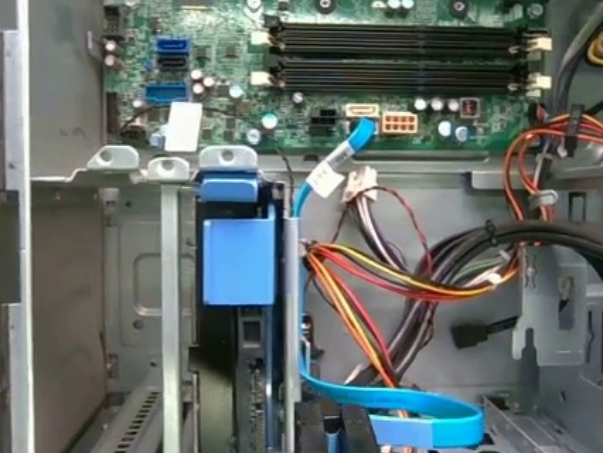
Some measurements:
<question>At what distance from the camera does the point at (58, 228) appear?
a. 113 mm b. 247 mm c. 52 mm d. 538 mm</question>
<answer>b. 247 mm</answer>
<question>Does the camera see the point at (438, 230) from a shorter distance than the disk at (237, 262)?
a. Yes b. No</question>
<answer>b. No</answer>
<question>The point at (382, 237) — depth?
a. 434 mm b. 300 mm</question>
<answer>b. 300 mm</answer>
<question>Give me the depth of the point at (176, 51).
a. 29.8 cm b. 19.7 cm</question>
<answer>a. 29.8 cm</answer>
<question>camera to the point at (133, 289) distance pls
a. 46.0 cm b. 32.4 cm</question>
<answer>b. 32.4 cm</answer>
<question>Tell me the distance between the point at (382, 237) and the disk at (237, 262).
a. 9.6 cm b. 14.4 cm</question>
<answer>b. 14.4 cm</answer>
